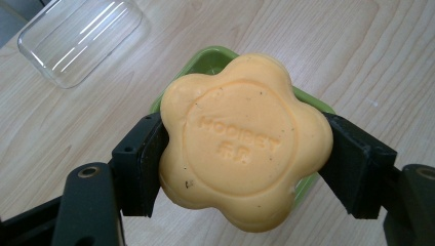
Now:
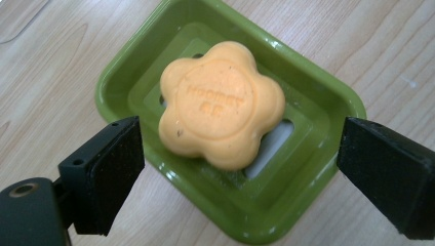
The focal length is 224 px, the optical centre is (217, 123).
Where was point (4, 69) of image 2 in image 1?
[69, 106]
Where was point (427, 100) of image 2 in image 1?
[387, 115]
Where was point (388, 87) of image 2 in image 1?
[358, 107]
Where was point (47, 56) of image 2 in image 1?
[102, 96]
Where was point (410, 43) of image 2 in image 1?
[369, 76]
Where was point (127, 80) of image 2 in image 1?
hidden
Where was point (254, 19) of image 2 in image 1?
hidden
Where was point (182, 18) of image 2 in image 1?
[207, 65]
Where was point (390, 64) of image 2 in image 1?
[357, 90]
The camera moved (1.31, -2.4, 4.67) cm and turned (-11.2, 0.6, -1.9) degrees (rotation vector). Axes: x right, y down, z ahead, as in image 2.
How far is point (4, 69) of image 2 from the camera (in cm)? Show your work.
Match in image 1: (69, 106)
Lens distortion: small
Without the rotation = (69, 106) rotated by (11.2, -0.6, 1.9) degrees = (61, 55)
Parallax in x = 61 - 4 = 57 px
Pixels from centre = 61 - 217 = -156 px
Depth = (focal length * move right - pixels from centre * move ahead) / parallax = (224 * 1.31 - (-156) * 4.67) / 57 = (293.44 - (-728.52)) / 57 = 1021.96 / 57 = 17.9 cm
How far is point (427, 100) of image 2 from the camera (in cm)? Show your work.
Match in image 1: (387, 115)
Lens distortion: small
Without the rotation = (387, 115) rotated by (11.2, -0.6, 1.9) degrees = (388, 76)
Parallax in x = 388 - 427 = -39 px
Pixels from centre = 388 - 217 = 171 px
Depth = (focal length * move right - pixels from centre * move ahead) / parallax = (224 * 1.31 - 171 * 4.67) / (-39) = (293.44 - 798.57) / (-39) = -505.13 / (-39) = 13.0 cm
